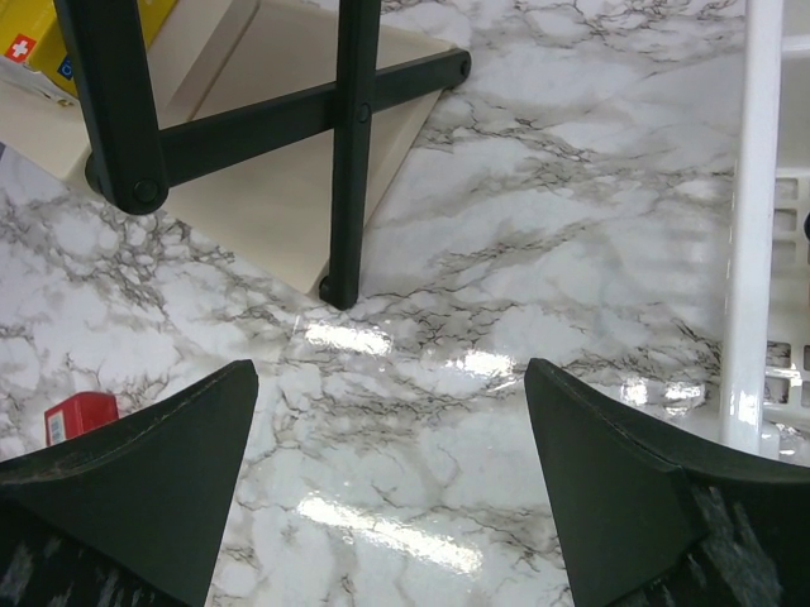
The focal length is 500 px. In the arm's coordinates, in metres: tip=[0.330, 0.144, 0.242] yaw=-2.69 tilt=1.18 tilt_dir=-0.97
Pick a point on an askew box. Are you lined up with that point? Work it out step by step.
Askew box: pixel (34, 62)
Spot straight below the gripper: (510, 416)
Offset right in the picture ~ -0.125 m
Offset up in the picture ~ 0.118 m
Picture right, in the arm's axes = (cos(yaw), sin(yaw)) = (cos(-2.69), sin(-2.69)) = (-0.900, -0.436)
Picture up, in the arm's axes = (-sin(yaw), cos(yaw)) = (0.436, -0.900)
Move = offset right * picture right + offset up * picture up = -0.125 * (-0.900, -0.436) + 0.118 * (0.436, -0.900) = (0.164, -0.052) m
New position = tip + move = (0.330, 0.144) + (0.164, -0.052) = (0.494, 0.092) m
Length of the move = sqrt(0.164**2 + (-0.052)**2) = 0.172 m
Lined up (within 0.02 m)? 0.172 >= 0.02, so no
